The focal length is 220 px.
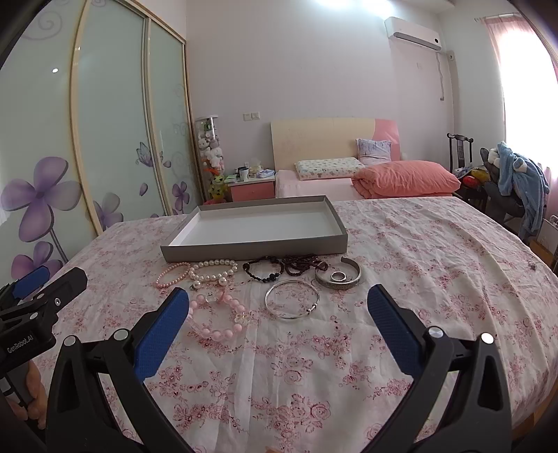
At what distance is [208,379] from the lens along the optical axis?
159 millimetres

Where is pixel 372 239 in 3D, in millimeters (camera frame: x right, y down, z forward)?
(170, 24, 363)

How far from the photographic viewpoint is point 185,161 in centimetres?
195.3

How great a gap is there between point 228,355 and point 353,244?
26.6 centimetres

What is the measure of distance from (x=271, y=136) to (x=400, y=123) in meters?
1.567

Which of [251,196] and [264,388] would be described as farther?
[251,196]

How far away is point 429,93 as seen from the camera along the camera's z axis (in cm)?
186.4

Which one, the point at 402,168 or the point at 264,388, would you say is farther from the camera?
the point at 402,168

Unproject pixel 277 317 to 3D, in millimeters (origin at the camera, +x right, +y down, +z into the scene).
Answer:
(-1, 105, 233)

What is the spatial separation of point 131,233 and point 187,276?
0.326 meters

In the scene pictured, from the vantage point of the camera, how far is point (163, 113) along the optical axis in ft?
4.845

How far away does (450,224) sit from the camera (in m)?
0.360

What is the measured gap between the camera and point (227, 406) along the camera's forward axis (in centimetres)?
13.4

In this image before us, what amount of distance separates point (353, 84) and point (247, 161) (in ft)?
4.940

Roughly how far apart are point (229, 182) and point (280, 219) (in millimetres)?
1672

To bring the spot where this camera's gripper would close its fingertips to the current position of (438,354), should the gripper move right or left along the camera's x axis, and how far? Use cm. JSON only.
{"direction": "right", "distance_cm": 5.2}

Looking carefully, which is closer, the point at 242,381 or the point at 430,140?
the point at 242,381

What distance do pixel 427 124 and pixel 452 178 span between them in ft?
5.260

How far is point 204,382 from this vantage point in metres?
0.156

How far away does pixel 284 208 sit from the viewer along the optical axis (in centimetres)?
51.2

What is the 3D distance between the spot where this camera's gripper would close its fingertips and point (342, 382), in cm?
11.8

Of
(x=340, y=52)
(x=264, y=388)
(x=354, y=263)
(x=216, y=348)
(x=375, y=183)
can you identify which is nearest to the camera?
(x=264, y=388)

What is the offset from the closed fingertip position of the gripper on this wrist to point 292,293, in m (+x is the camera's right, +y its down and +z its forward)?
(0.017, 0.050, 0.137)

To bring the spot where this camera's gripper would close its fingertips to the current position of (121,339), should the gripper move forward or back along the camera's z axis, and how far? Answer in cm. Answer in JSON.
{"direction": "back", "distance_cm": 7.3}

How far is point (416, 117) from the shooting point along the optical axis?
202.3 cm

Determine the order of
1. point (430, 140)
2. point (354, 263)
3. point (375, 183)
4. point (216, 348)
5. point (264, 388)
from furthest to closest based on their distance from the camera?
point (430, 140) → point (375, 183) → point (354, 263) → point (216, 348) → point (264, 388)

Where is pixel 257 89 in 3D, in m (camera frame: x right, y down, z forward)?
(-0.224, -1.458, 1.952)
